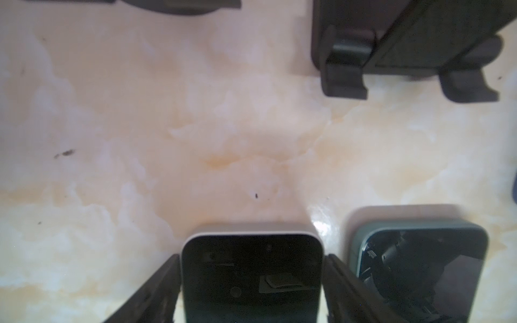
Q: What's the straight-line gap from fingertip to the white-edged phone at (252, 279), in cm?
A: Around 0.6 cm to the white-edged phone at (252, 279).
